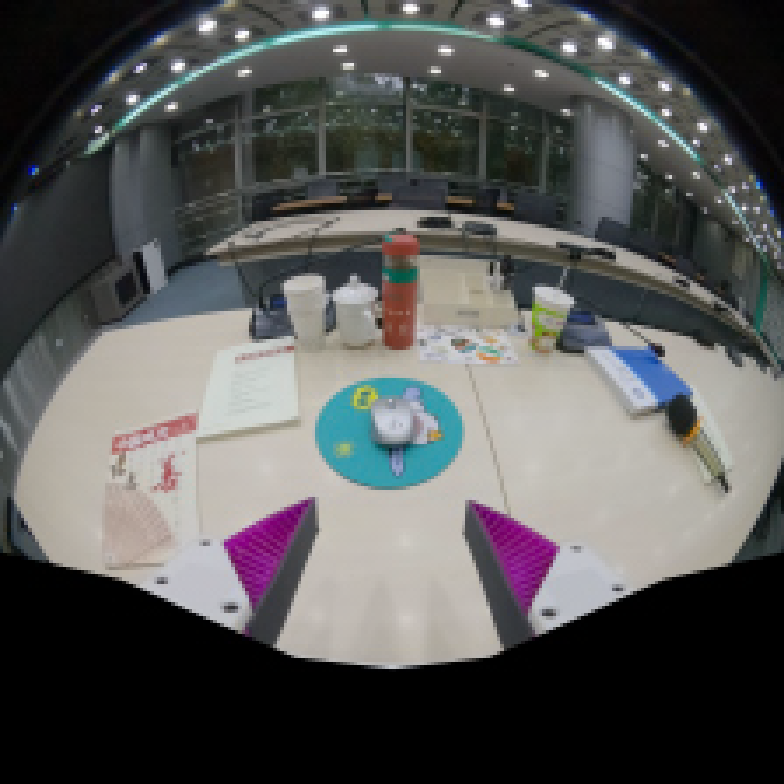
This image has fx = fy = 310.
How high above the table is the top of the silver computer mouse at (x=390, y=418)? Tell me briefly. It reaches 3.8 cm.
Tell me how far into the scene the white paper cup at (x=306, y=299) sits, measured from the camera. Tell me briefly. I'd estimate 52.8 cm.
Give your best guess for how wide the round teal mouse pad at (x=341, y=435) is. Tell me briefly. About 21.4 cm.
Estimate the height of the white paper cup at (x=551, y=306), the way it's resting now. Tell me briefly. It stands 13.6 cm high.
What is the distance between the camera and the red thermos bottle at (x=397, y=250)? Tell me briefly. It's roughly 48.9 cm from the lens.
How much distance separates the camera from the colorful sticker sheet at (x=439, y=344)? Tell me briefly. Maybe 63.3 cm.
